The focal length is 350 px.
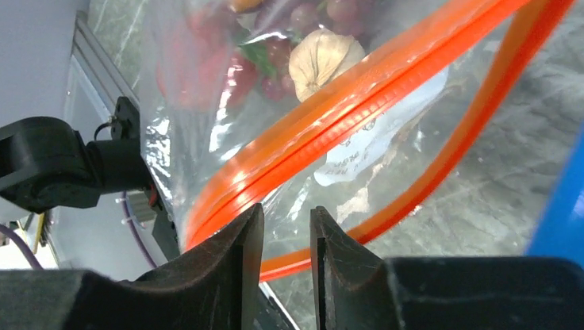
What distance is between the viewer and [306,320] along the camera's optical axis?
0.291m

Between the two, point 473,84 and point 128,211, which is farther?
point 128,211

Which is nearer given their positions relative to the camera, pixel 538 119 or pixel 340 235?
pixel 340 235

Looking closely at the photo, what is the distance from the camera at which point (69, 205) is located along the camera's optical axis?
0.350 m

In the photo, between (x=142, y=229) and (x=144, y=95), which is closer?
(x=144, y=95)

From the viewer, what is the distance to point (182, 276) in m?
0.072

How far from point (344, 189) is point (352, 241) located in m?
0.155

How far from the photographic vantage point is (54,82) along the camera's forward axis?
0.590m

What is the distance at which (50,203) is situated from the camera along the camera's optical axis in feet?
1.091

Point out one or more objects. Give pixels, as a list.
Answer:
- beige bulb [323, 56]

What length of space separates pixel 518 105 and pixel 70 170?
1.187 ft

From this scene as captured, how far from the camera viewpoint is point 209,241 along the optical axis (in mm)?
99

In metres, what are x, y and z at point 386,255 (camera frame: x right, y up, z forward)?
(0.065, -0.062, 0.233)

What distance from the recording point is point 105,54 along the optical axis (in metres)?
0.498

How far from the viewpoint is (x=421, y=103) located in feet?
0.674

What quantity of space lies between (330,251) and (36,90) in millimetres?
672

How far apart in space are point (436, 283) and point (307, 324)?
0.287 m

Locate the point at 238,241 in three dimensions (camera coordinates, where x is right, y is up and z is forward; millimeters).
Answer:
(-15, -22, 99)
